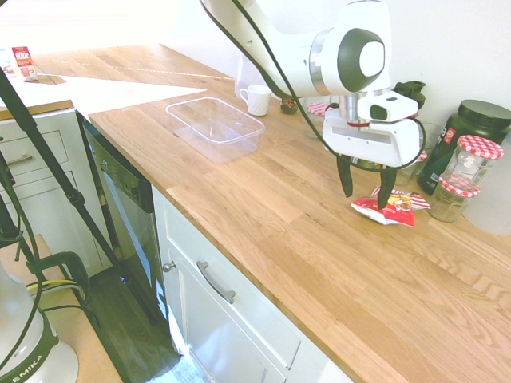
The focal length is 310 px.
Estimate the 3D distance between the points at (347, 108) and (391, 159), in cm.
11.3
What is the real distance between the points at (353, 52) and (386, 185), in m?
0.248
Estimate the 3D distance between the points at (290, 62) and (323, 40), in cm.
5.9
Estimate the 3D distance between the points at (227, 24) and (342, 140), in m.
0.314
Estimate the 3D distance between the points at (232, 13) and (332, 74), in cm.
15.7
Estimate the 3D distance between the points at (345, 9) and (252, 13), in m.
0.152
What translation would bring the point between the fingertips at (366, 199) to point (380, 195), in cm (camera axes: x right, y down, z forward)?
0.8, -0.9, -5.2
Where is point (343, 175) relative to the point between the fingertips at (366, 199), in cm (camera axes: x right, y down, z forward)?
-4.0, -4.9, 1.8
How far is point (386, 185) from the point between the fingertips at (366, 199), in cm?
7.5
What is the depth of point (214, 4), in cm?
34.5
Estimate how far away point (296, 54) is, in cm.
45.6
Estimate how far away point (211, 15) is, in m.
0.393
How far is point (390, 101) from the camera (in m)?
0.489
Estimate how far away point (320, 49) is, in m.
0.427
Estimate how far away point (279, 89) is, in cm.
51.0
